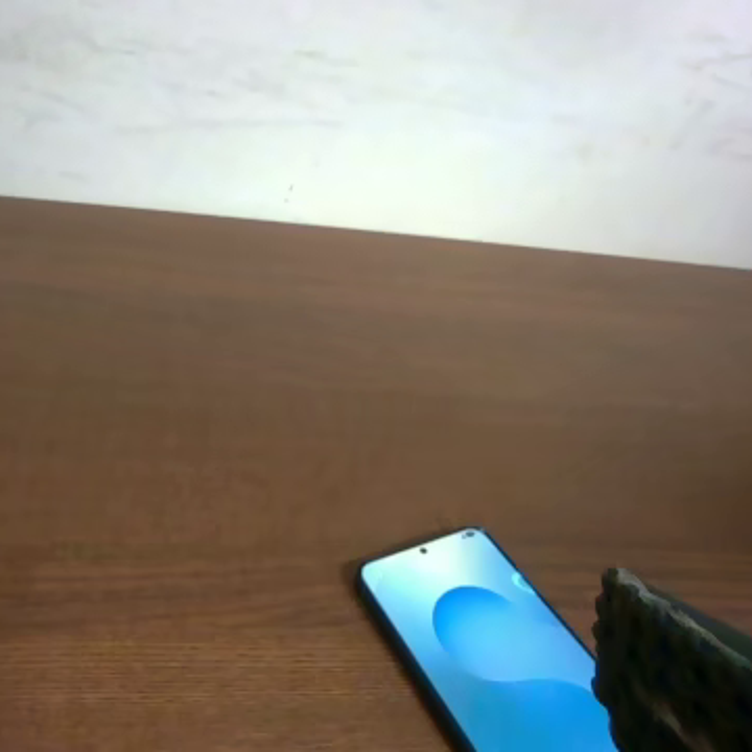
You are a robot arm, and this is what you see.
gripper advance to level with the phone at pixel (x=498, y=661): 127 millimeters.
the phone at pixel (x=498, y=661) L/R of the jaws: Right.
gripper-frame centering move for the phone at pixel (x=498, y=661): 89 millimeters right, 155 millimeters down.
